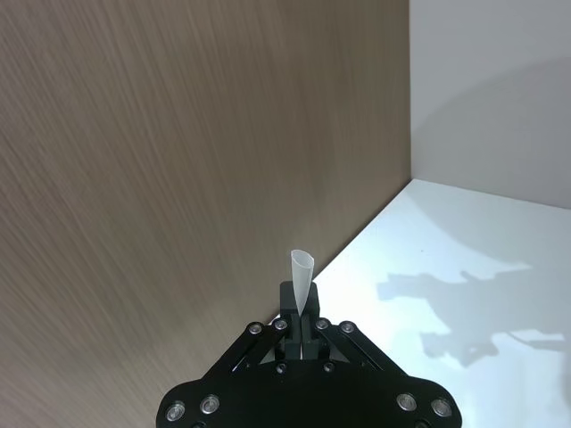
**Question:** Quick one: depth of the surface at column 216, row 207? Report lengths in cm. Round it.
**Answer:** I'd estimate 38 cm.

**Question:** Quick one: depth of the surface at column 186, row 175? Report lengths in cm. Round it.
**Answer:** I'd estimate 34 cm.

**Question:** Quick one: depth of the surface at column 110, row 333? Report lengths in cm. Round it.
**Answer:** I'd estimate 33 cm.

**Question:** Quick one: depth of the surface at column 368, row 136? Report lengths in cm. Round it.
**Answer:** I'd estimate 57 cm.

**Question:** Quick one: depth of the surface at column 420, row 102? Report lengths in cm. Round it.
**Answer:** I'd estimate 63 cm.

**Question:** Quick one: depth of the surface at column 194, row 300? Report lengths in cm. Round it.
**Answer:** I'd estimate 39 cm.

